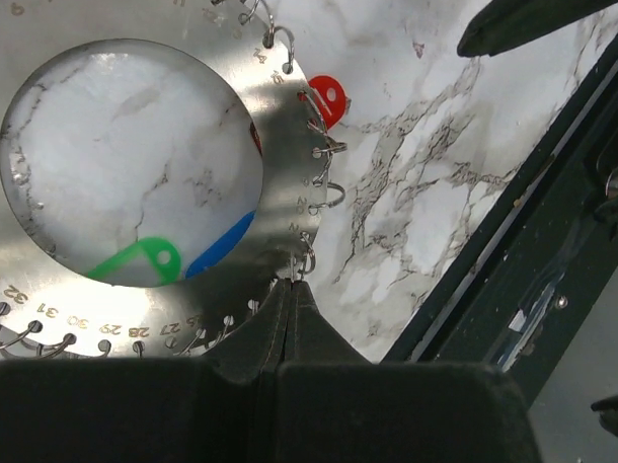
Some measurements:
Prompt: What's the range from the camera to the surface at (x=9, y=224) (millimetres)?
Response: 137 millimetres

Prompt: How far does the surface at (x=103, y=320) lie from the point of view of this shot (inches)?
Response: 5.9 inches

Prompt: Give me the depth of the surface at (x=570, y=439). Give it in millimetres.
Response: 352 millimetres

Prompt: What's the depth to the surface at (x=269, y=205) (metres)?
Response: 0.174 metres

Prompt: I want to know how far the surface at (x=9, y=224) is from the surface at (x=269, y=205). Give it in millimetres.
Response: 95 millimetres

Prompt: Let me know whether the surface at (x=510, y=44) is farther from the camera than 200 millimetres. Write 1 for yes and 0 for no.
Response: 0

